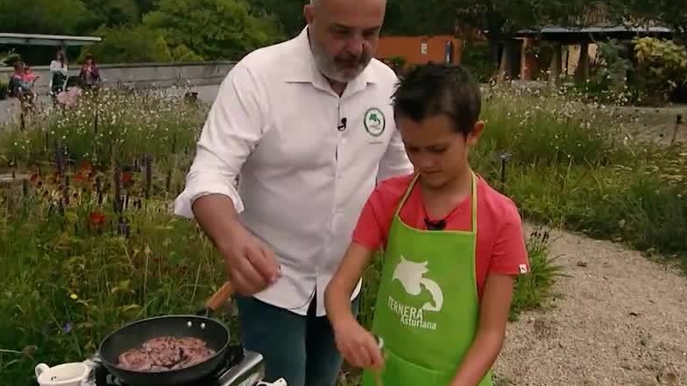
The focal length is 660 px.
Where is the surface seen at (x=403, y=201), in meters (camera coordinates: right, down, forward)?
(0.17, 0.02, 1.85)

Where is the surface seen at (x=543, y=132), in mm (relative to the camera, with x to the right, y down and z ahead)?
(2260, -684, 7448)

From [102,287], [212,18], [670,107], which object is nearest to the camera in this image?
[102,287]

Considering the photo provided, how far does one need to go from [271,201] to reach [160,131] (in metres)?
5.08

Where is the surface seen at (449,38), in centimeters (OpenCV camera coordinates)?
(313, -454, 1938)

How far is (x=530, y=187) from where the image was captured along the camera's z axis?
6801 millimetres

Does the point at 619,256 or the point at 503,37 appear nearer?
the point at 619,256

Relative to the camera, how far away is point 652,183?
602cm

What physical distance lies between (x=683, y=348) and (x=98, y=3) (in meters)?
43.6

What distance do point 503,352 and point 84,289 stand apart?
2310 millimetres

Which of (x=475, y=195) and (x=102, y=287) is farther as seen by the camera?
(x=102, y=287)

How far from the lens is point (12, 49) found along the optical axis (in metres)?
28.6

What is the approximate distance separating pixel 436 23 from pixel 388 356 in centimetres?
1752

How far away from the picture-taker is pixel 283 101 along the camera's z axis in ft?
6.66

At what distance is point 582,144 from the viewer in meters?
7.48

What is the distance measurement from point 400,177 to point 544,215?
15.7 feet

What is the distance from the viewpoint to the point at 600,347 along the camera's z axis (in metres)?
3.96

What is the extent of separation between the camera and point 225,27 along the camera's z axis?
31759mm

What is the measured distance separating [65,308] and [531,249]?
343 centimetres

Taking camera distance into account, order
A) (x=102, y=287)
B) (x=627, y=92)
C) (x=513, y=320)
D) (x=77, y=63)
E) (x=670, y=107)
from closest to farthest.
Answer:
(x=102, y=287) < (x=513, y=320) < (x=627, y=92) < (x=670, y=107) < (x=77, y=63)

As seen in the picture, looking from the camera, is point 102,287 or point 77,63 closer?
point 102,287

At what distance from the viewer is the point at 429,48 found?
20602 mm

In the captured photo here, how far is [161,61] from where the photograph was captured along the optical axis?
84.0ft
